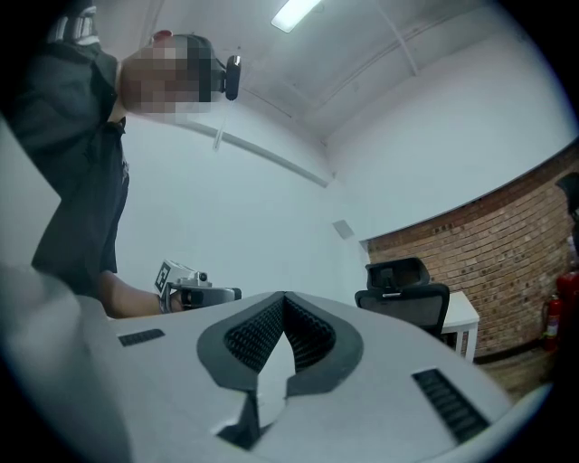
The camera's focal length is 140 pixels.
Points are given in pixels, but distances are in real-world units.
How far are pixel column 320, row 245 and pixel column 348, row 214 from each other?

~0.58 metres

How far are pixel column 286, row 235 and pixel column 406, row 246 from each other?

~1.17 metres

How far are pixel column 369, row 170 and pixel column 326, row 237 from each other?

~0.93 metres

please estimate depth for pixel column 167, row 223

~0.57 metres

